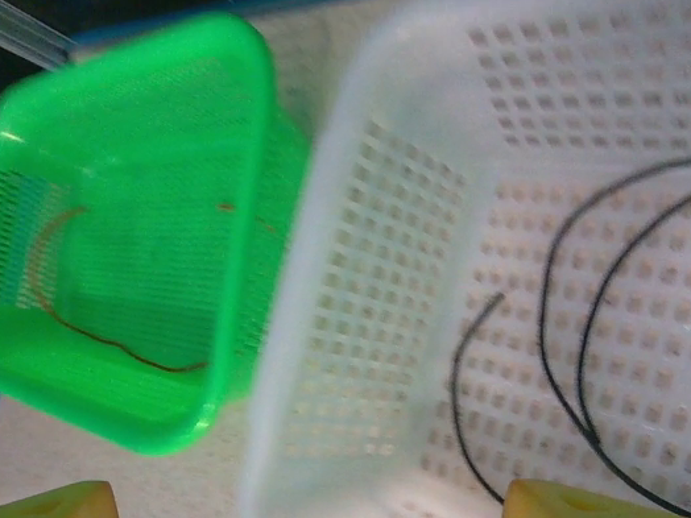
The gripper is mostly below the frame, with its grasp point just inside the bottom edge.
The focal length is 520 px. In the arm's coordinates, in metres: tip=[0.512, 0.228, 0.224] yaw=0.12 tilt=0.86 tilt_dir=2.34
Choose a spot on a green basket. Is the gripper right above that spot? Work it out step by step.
Green basket: at (115, 429)
Where the gripper would land: (544, 443)
Offset right in the picture ~ -0.227 m
Offset up in the picture ~ 0.008 m
Picture right, in the arm's axes = (cos(yaw), sin(yaw)) = (cos(0.12), sin(0.12)) = (0.993, 0.120)
Picture up, in the arm's axes = (-sin(yaw), cos(yaw)) = (-0.120, 0.993)
Move = offset right * picture right + offset up * picture up = -0.227 * (0.993, 0.120) + 0.008 * (-0.120, 0.993) = (-0.226, -0.019) m
New position = tip + move = (0.512, 0.228) + (-0.226, -0.019) = (0.286, 0.209) m
Length of the move = sqrt((-0.226)**2 + (-0.019)**2) = 0.227 m
Lined up (within 0.02 m)? 0.227 >= 0.02, so no
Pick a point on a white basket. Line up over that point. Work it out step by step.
White basket: at (326, 257)
Where the gripper would land: (544, 443)
Offset right in the picture ~ -0.066 m
Offset up in the picture ~ 0.087 m
Picture right, in the arm's axes = (cos(yaw), sin(yaw)) = (cos(0.12), sin(0.12)) = (0.993, 0.120)
Picture up, in the arm's axes = (-sin(yaw), cos(yaw)) = (-0.120, 0.993)
Move = offset right * picture right + offset up * picture up = -0.066 * (0.993, 0.120) + 0.087 * (-0.120, 0.993) = (-0.076, 0.078) m
New position = tip + move = (0.512, 0.228) + (-0.076, 0.078) = (0.436, 0.306) m
Length of the move = sqrt((-0.076)**2 + 0.078**2) = 0.109 m
Already lined up (within 0.02 m)? 0.109 >= 0.02, so no
